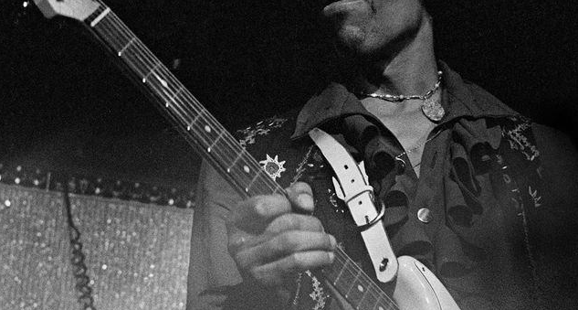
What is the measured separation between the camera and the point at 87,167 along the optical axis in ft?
7.18

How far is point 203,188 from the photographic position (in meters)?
1.61

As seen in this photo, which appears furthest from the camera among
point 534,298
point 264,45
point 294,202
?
point 264,45

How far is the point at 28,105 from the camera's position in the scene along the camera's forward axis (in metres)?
2.17

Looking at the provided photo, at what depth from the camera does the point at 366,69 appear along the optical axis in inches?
70.5

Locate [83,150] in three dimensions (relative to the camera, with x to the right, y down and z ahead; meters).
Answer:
(-0.45, -0.01, 2.20)

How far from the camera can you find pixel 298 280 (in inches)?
54.6

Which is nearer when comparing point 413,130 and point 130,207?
point 413,130

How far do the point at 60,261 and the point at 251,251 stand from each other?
3.17 ft

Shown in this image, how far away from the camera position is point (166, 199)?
86.6 inches

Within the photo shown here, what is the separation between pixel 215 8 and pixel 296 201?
0.95 meters

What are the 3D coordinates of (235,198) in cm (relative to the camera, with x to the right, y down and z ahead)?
(-8, 7, 156)

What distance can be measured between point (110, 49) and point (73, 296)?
0.88 m

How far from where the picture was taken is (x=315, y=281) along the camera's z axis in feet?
4.61

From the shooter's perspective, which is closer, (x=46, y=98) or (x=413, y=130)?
(x=413, y=130)

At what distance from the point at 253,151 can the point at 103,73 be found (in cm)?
66

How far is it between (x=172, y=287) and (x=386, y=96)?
2.25ft

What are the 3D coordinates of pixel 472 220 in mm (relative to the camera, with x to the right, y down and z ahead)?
(289, 103, 1548)

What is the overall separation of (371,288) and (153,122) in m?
1.01

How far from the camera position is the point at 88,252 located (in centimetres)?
211

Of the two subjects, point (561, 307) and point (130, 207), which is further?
point (130, 207)

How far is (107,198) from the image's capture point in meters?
2.17

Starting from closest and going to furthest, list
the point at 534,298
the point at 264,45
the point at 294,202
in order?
the point at 294,202
the point at 534,298
the point at 264,45
